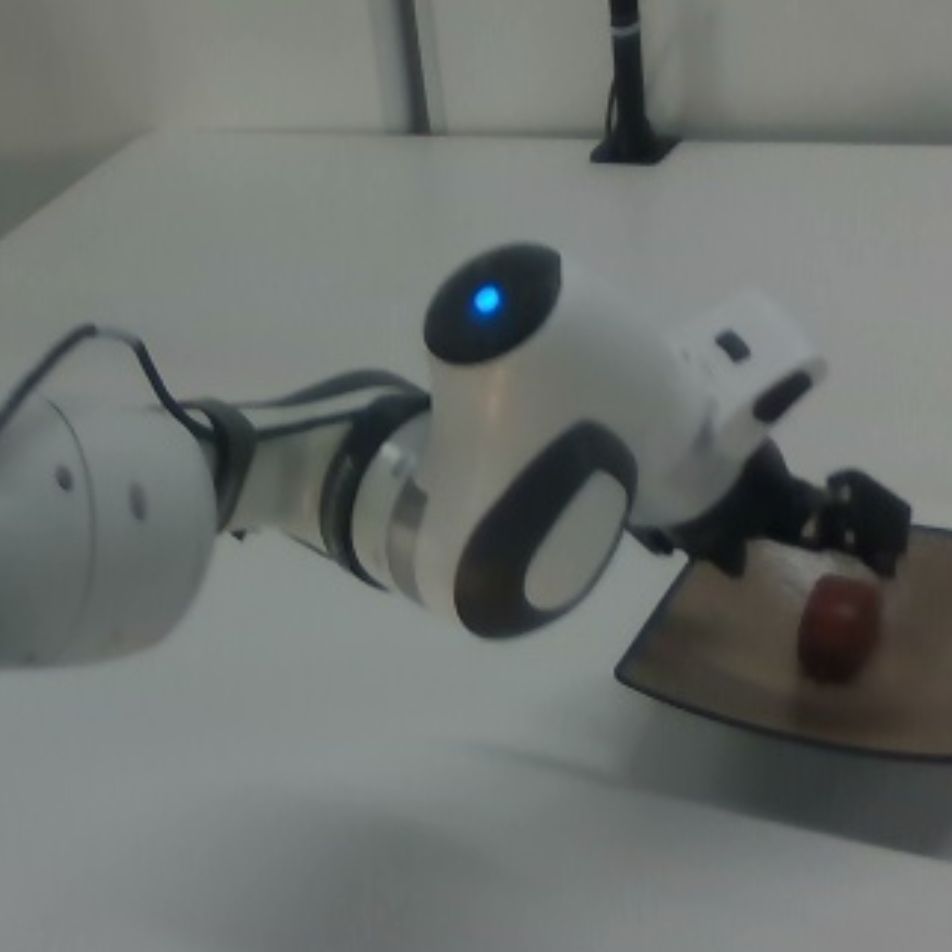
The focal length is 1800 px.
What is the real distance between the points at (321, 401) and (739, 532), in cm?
23.2
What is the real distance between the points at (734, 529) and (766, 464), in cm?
3.7
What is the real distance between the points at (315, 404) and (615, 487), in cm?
15.5
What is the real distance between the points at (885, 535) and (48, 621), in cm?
49.8
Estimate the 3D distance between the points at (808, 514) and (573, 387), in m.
0.216
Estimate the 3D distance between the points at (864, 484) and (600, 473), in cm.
20.4
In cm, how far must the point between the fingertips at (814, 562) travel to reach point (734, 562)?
4.6
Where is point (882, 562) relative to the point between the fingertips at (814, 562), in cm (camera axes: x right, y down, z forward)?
2.3, -0.1, -4.8
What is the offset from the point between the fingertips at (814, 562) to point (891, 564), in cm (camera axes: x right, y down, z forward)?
2.8, 0.1, -4.7
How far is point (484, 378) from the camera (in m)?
0.792
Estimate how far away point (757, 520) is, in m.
0.930
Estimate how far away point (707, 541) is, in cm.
93.8
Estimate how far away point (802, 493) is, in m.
0.950
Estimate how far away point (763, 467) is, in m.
0.919
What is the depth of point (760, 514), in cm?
92.9
